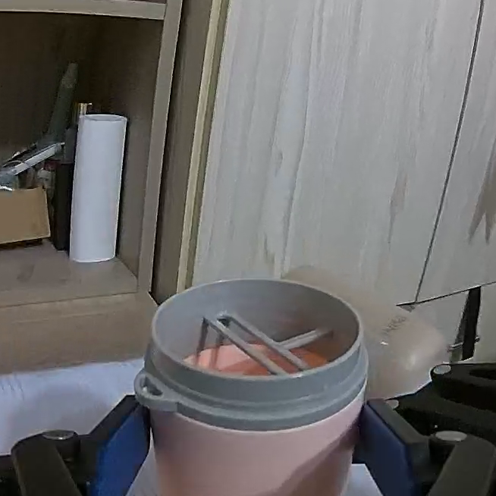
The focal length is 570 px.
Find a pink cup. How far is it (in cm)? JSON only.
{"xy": [206, 382], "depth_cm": 12.2}
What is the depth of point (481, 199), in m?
0.836
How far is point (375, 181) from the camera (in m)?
0.698
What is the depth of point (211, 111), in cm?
54.8
